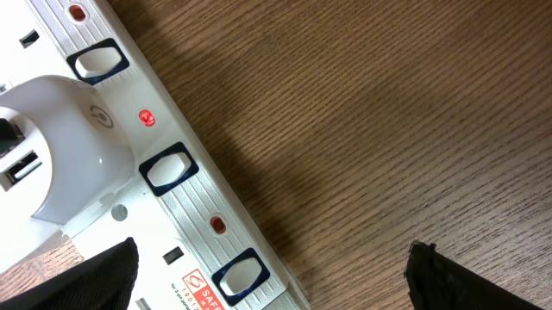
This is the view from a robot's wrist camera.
depth of the surface at (526, 232)
Measure in m.
Roughly 0.129 m.

Where along the depth axis is the surface at (320, 253), counting from the camera? Measure in m.
Roughly 0.136 m.

What distance is there between the surface at (435, 108) and the surface at (476, 67)? Measure in m.
Roughly 0.026 m.

please estimate depth for the surface at (397, 86)
Measure in m.
Roughly 0.131 m.

